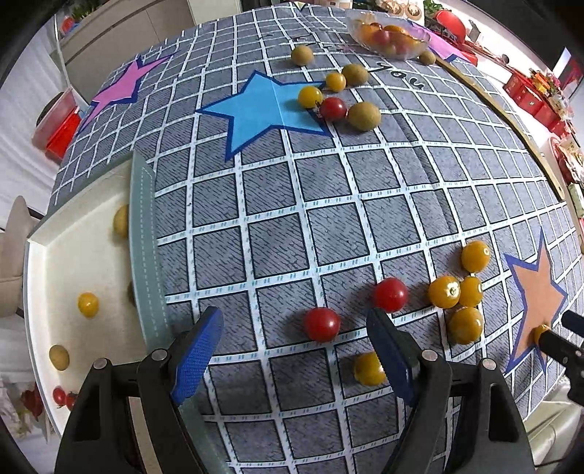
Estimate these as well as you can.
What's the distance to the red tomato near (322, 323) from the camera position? 11.3 centimetres.
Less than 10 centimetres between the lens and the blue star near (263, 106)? No.
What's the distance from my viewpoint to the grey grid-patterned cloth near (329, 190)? 14.9 centimetres.
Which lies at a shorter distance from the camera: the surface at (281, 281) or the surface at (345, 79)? The surface at (281, 281).
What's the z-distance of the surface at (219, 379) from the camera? 11.9 centimetres.
